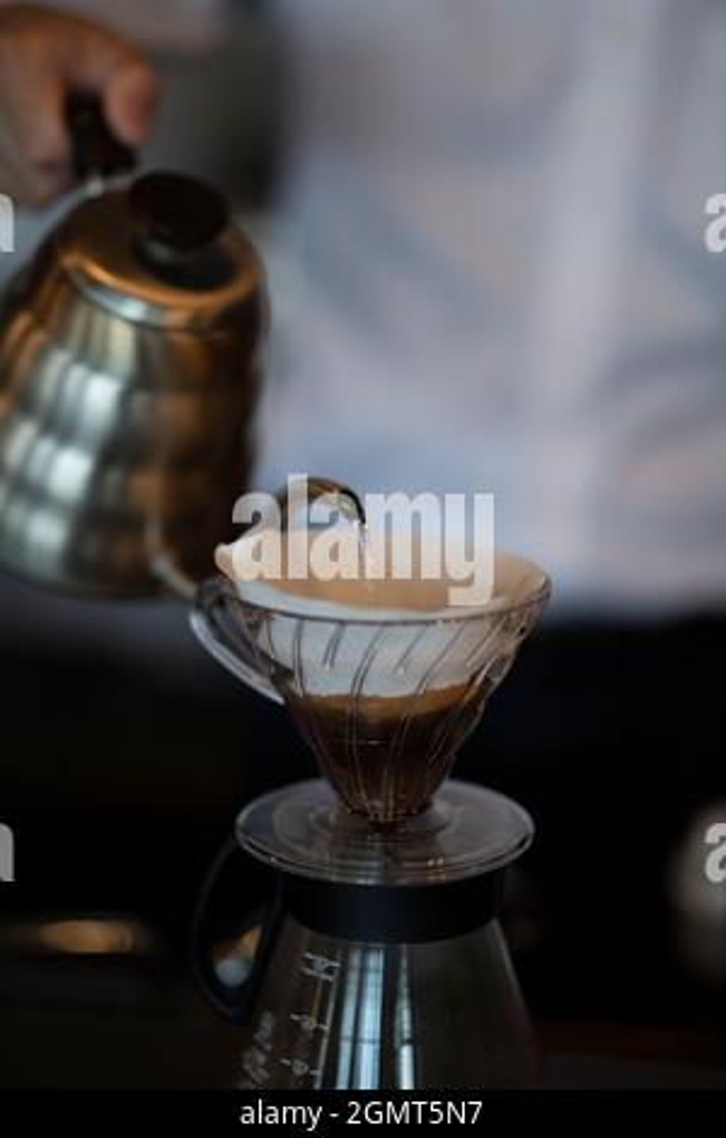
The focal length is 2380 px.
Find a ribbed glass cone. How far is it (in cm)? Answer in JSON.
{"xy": [376, 679], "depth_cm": 78.9}
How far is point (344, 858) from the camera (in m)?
0.810
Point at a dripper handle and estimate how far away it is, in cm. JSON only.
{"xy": [223, 642], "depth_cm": 85.1}
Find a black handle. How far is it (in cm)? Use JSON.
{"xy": [255, 918], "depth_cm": 84.4}
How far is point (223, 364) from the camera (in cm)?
98.7
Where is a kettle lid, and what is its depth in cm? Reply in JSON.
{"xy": [160, 253], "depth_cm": 96.0}
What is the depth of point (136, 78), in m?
1.061
